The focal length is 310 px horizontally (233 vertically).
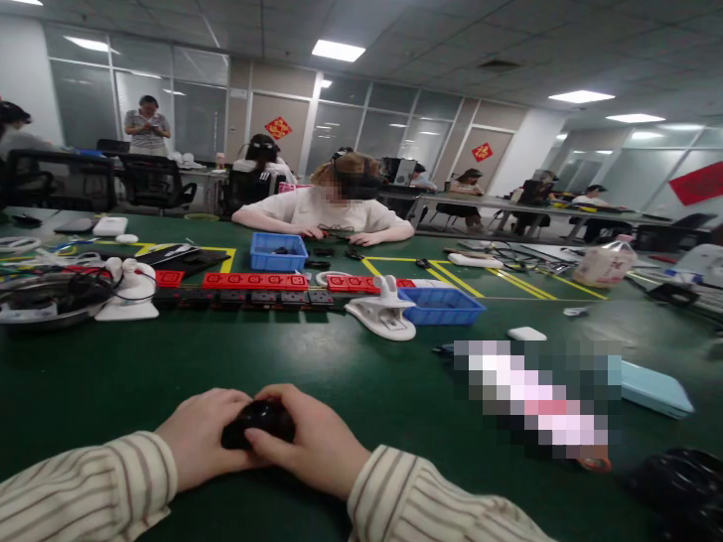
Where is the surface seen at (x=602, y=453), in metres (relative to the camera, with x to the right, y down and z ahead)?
(0.254, 0.259, 0.400)

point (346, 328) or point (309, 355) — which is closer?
point (309, 355)

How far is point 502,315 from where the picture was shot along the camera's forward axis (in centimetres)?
70.2

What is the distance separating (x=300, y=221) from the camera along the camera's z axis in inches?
44.79

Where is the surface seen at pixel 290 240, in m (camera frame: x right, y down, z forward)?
(-0.201, -0.117, 0.845)

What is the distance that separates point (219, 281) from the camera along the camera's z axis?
0.540m

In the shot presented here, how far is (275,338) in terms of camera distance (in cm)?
48.0

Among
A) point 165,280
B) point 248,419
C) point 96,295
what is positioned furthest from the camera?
point 165,280

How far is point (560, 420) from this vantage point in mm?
402

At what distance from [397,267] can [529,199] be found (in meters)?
4.106

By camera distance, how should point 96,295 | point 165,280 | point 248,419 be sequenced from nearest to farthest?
point 248,419, point 96,295, point 165,280

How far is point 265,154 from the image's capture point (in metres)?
2.150

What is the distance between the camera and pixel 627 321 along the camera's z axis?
82.8cm

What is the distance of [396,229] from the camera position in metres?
1.160

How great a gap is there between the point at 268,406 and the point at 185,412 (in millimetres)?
76

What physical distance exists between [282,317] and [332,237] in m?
0.585

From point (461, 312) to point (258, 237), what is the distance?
0.551m

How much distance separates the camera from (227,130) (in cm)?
464.6

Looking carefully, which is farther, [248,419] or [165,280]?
[165,280]

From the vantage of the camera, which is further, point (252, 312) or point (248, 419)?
point (252, 312)

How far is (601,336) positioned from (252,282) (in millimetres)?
694

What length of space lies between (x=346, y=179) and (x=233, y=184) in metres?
1.757

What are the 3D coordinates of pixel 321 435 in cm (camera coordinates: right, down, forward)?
(-3.5, 18.4, 27.4)
